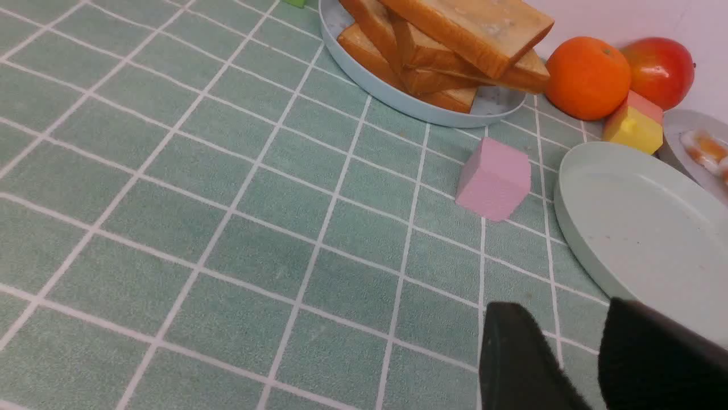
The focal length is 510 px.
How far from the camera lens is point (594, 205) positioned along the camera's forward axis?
1.273ft

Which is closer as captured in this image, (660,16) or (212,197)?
(212,197)

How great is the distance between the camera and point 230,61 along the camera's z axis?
35.0 centimetres

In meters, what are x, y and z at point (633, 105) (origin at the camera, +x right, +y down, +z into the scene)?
(0.236, -0.094, 0.458)

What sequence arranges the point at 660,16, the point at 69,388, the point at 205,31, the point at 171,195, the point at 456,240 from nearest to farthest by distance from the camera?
the point at 69,388, the point at 171,195, the point at 456,240, the point at 205,31, the point at 660,16

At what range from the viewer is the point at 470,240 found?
318 mm

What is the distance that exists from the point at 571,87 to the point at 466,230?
214 millimetres

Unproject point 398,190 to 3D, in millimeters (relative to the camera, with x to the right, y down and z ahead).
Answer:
(20, -13, 325)

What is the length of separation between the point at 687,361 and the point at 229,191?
228 mm

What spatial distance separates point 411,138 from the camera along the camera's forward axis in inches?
14.47

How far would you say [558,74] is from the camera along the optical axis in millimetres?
460

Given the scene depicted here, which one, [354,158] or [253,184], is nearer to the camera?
[253,184]

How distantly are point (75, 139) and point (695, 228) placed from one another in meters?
0.44

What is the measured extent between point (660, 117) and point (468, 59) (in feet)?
0.74

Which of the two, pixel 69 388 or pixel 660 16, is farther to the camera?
pixel 660 16

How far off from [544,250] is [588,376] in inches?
3.39

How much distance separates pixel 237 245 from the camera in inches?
10.00

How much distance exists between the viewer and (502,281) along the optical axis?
30.4 cm

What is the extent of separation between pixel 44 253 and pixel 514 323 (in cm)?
20.1

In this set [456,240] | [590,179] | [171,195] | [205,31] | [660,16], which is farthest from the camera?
[660,16]

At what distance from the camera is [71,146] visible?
257mm

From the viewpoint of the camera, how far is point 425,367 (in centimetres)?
24.6

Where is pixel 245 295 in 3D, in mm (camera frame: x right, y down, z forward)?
(-56, 39, 237)
